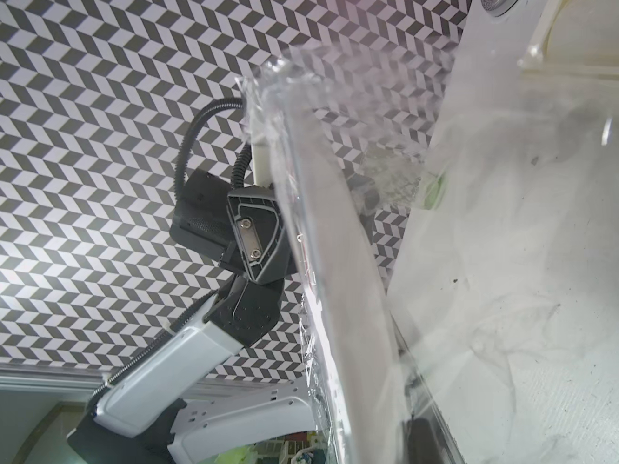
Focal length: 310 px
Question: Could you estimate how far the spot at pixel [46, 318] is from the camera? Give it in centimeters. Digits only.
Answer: 65.7

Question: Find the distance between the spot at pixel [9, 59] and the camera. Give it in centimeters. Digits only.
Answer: 53.5

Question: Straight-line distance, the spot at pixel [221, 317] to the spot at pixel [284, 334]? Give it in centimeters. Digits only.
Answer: 37.0

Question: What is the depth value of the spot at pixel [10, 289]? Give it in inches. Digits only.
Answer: 25.0

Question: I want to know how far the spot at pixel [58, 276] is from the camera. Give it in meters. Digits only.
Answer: 0.632

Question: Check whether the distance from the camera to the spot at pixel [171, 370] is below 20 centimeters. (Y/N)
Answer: N

